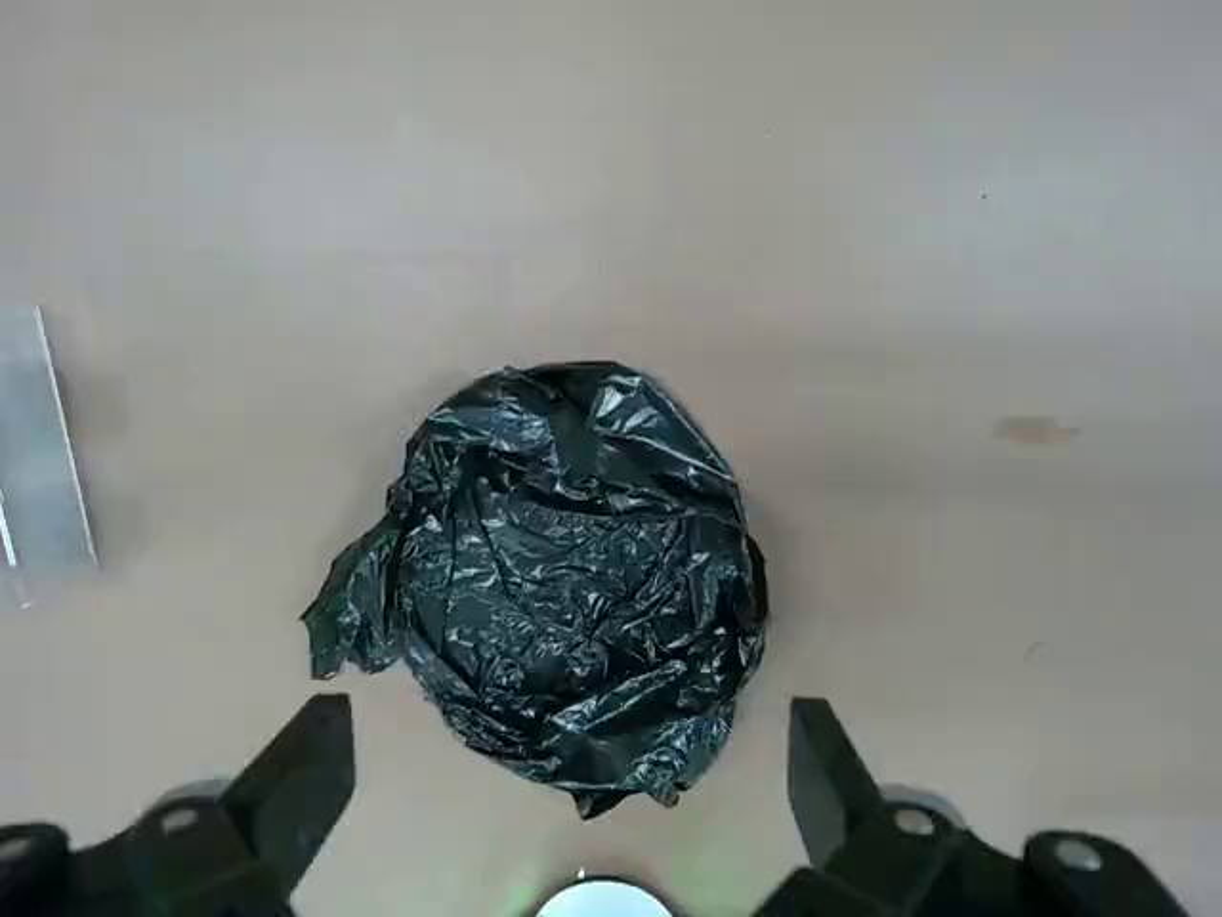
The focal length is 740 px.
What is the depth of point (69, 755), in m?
0.703
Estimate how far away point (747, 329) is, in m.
0.592
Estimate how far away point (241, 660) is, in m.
0.675
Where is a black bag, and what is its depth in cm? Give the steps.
Location: (562, 564)
Edges: (395, 481), (753, 670)
Span in pixels = √((753 - 395)² + (670 - 481)²) = 405 px
Real span ≈ 33.2 cm
Depth = focal length · real span / span in pixels = 740 · 33.2 / 405 = 60.7 cm
